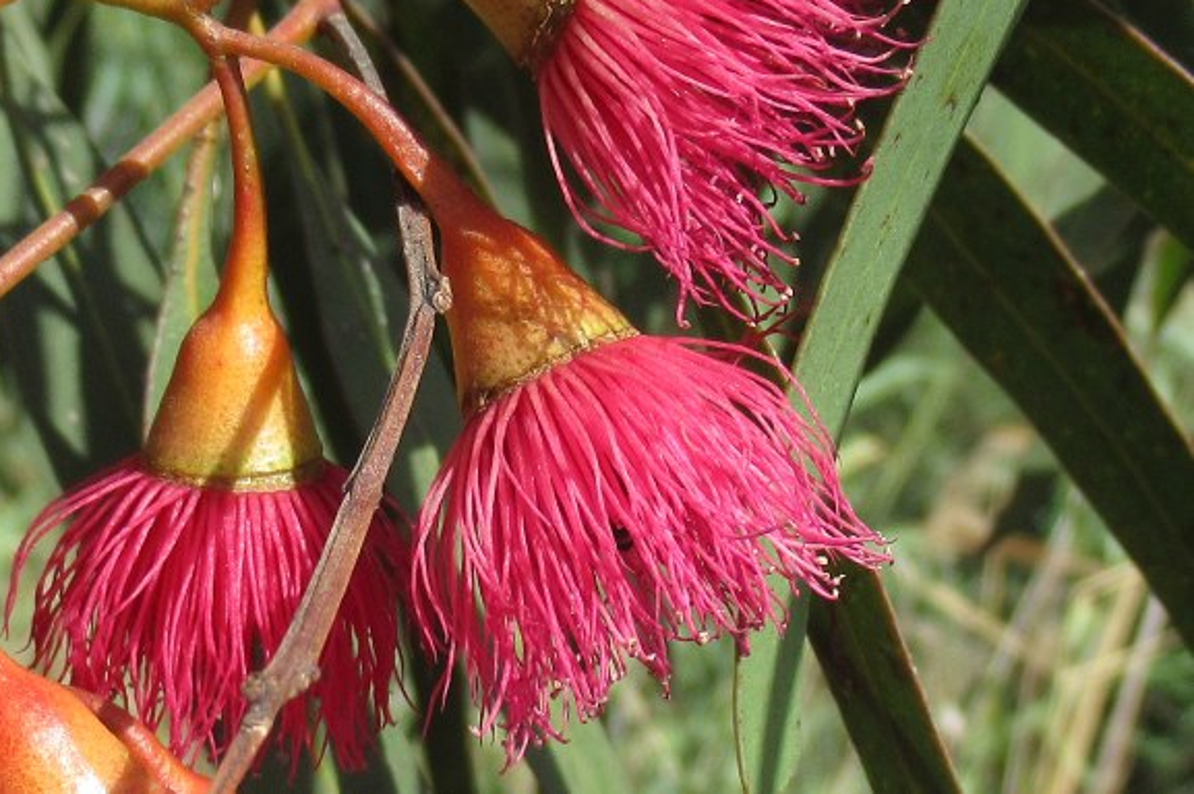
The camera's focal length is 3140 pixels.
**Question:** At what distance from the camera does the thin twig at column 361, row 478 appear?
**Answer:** 18.9 cm

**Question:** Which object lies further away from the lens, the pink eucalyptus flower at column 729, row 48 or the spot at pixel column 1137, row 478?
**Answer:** The spot at pixel column 1137, row 478

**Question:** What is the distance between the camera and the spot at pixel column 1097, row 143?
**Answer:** 24.7 cm

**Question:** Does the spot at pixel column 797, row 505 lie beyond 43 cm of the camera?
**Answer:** No

